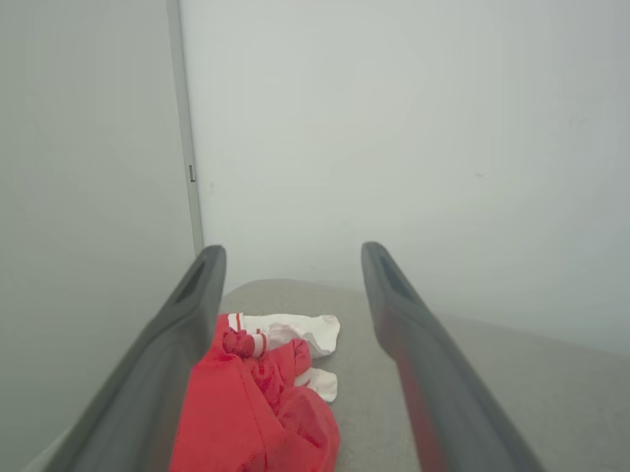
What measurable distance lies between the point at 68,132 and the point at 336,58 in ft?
1.422

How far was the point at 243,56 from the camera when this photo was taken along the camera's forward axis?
0.626 m

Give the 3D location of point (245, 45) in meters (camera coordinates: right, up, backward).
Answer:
(-0.128, 0.350, -0.619)

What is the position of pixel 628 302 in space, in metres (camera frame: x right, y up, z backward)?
(0.480, -0.102, -0.517)

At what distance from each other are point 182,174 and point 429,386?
73.7 centimetres

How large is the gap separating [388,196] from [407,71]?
0.203m

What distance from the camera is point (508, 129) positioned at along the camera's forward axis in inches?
20.00

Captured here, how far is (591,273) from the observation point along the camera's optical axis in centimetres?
52.5

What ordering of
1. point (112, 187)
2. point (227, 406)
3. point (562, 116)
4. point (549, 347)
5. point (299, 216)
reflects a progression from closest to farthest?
point (227, 406) < point (549, 347) < point (562, 116) < point (112, 187) < point (299, 216)

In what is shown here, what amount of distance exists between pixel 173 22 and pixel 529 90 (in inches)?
24.67

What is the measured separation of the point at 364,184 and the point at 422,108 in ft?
0.512

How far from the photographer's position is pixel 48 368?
0.520m

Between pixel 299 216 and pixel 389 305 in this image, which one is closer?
pixel 389 305

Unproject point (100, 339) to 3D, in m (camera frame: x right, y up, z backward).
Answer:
(-0.383, -0.186, -0.599)

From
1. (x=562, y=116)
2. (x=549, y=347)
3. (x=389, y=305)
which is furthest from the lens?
(x=562, y=116)

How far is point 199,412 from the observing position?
0.712ft

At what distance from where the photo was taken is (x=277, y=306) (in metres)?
0.479

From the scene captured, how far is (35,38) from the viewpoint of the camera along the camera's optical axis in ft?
1.411

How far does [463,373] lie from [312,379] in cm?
28.3

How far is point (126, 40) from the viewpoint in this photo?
550mm

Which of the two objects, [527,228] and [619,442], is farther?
[527,228]

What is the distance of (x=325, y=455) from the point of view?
23.3 centimetres

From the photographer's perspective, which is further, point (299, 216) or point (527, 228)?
point (299, 216)
